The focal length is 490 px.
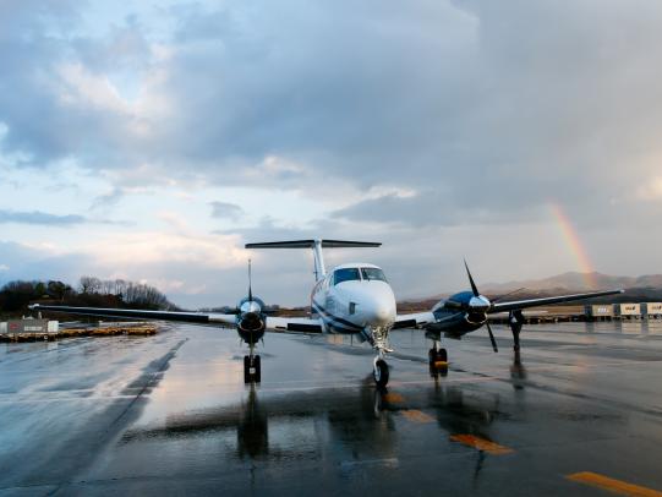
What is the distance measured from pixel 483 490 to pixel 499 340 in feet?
90.2

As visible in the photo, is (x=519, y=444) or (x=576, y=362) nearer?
(x=519, y=444)

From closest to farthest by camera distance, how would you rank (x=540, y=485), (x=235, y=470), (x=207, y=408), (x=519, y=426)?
1. (x=540, y=485)
2. (x=235, y=470)
3. (x=519, y=426)
4. (x=207, y=408)

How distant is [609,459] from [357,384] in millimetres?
8319

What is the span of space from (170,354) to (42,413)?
1631 centimetres

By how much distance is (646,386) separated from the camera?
1216 cm

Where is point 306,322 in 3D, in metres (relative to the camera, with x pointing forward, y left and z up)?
(17.89, 0.88, -2.70)

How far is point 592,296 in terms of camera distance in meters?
17.5

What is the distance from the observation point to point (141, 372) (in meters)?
18.4

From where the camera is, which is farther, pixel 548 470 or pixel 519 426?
pixel 519 426

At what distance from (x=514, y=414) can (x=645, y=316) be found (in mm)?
60706

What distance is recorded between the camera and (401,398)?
458 inches

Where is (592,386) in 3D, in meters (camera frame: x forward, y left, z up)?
(12.46, -6.72, -3.54)

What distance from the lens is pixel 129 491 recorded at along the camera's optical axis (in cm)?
582

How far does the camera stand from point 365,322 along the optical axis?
13494mm

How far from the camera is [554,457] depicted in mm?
6572

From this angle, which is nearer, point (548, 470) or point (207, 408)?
point (548, 470)

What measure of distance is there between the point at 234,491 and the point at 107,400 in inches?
318

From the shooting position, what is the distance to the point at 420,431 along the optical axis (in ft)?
27.1

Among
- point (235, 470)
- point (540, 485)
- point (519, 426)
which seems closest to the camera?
point (540, 485)

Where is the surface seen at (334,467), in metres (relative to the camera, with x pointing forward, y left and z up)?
(6.48, -0.05, -2.88)

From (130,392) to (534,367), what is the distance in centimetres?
1271

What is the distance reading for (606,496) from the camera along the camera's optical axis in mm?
5111
